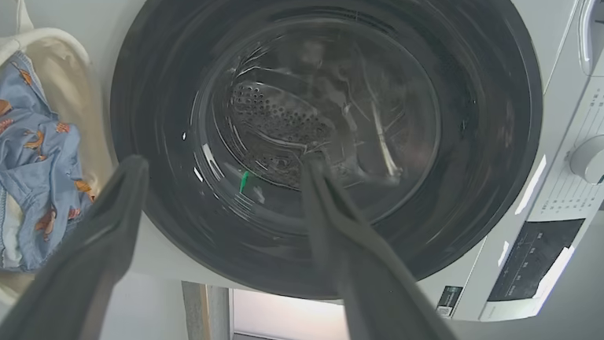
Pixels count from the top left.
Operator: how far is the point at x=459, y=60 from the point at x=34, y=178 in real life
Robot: 45.3cm
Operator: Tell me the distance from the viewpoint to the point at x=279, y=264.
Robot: 57.2cm
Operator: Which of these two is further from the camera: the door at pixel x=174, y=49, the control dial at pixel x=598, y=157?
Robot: the control dial
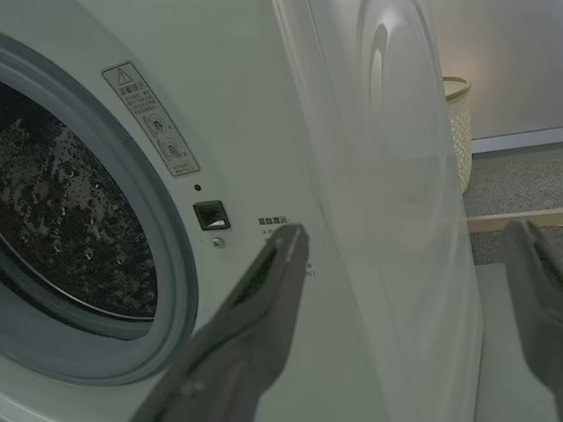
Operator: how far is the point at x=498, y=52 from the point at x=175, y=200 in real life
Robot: 101.1cm
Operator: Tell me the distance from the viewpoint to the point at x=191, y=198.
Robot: 37.3cm
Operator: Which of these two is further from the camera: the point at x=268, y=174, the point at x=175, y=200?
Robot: the point at x=175, y=200
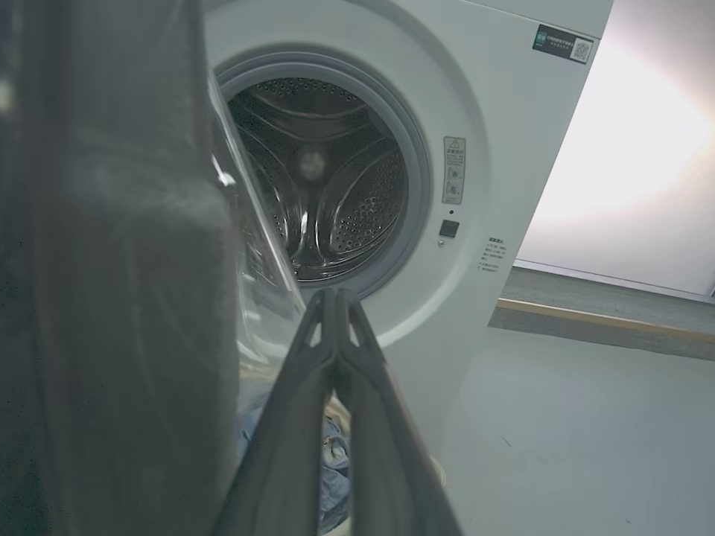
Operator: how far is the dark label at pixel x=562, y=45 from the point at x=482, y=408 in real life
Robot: 77.6cm
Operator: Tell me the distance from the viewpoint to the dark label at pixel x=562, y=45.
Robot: 38.7cm
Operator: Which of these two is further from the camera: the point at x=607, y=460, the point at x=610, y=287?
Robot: the point at x=610, y=287
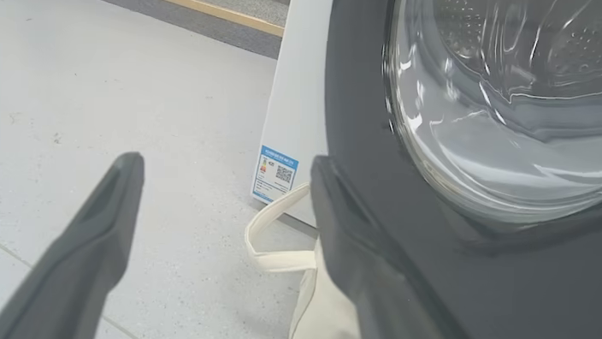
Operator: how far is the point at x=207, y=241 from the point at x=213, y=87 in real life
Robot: 54.2cm
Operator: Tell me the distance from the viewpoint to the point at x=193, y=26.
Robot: 142.3cm
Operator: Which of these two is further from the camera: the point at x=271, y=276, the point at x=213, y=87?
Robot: the point at x=213, y=87
